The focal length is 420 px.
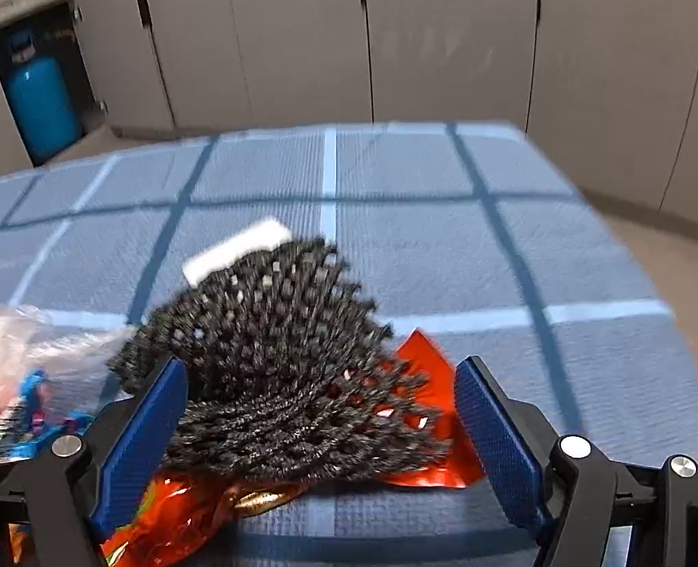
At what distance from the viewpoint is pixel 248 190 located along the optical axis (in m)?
0.285

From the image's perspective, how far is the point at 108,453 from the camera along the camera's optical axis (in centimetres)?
6.9

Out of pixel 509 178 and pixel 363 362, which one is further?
pixel 509 178

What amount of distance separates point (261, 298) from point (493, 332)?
11.0 cm

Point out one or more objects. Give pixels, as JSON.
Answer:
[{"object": "black mesh net", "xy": [284, 365]}, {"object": "white block", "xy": [243, 242]}]

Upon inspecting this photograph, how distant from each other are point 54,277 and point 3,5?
2133 millimetres

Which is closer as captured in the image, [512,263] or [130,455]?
[130,455]

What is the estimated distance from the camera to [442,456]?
0.412 ft

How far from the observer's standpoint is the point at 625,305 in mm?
194

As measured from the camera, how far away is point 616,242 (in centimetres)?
23.5

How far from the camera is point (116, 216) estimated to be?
10.78 inches

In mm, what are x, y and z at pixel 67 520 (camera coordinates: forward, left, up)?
(49, 45, -40)

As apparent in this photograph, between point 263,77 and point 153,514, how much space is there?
4.136ft

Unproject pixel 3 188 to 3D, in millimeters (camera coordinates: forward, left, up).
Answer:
(347, 388, 101)

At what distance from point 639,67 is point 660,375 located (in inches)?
36.15

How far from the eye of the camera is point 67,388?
13.9 centimetres

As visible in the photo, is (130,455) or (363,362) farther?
(363,362)

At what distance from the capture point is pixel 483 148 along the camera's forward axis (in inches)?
12.53
